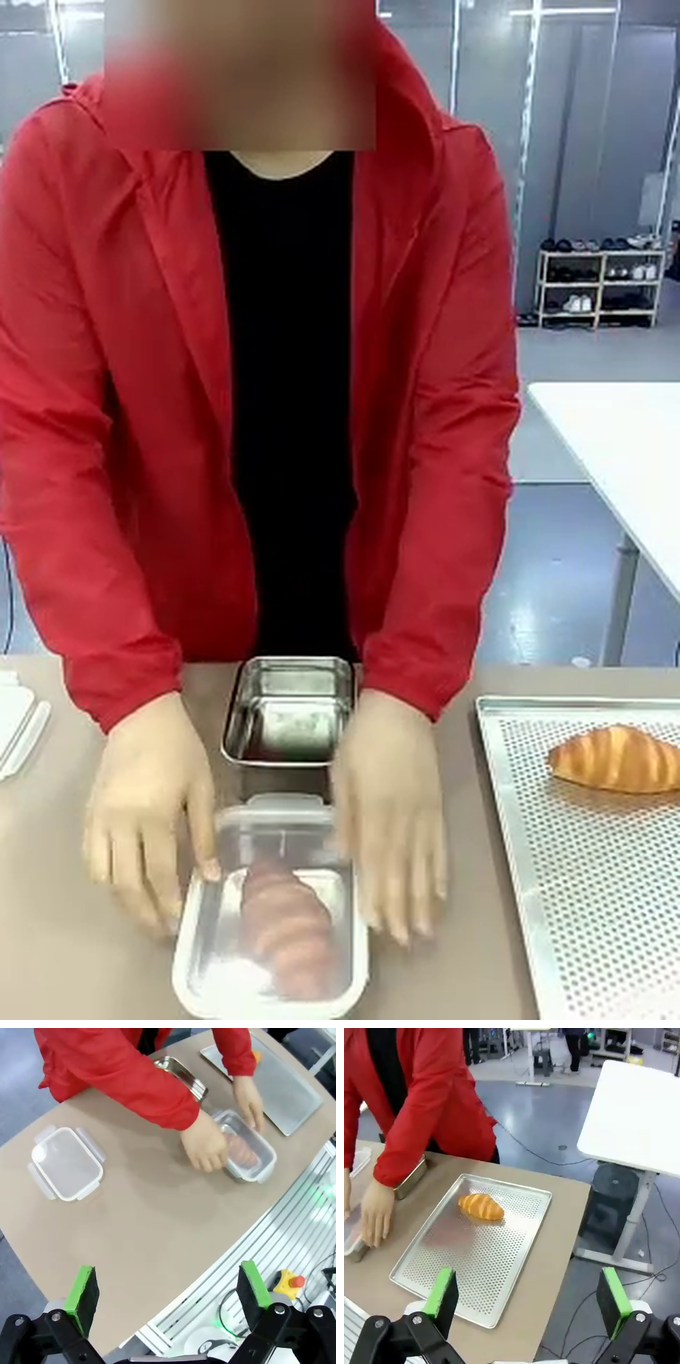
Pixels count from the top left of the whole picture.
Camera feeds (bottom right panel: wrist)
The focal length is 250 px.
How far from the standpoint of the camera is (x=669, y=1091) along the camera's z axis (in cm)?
119.5

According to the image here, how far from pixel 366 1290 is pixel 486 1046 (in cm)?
478.5

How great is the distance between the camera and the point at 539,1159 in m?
2.21

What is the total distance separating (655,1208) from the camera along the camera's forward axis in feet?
5.54

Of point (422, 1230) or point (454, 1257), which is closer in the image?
point (454, 1257)

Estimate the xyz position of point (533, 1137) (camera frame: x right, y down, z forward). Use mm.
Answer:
(206, -575, 2441)

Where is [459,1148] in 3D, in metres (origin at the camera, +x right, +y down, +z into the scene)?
(-0.197, -0.177, 0.930)

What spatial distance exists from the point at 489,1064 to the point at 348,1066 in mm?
4090

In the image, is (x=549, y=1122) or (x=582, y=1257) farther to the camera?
(x=549, y=1122)

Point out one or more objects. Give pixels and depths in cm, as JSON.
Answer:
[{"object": "croissant", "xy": [480, 1207], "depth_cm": 66.7}, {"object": "perforated tray", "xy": [471, 1265], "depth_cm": 59.4}]

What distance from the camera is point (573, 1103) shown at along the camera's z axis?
2.87m

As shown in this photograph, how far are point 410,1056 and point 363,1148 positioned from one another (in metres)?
0.63

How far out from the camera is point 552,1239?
0.62m

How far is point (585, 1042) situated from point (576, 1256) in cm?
327.4

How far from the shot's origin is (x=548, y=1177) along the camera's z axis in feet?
2.55

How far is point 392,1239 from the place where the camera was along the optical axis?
2.213 feet

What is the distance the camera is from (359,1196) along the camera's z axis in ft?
2.70

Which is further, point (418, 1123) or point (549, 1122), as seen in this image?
point (549, 1122)
